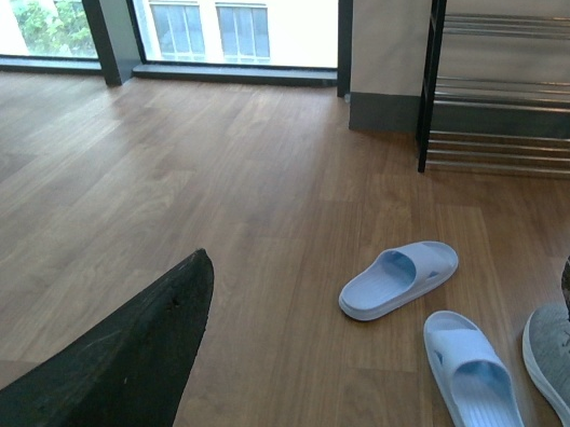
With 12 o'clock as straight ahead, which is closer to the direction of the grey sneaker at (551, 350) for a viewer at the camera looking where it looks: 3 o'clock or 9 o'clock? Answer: 3 o'clock
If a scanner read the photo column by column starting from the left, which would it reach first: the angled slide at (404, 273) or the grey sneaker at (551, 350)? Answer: The angled slide
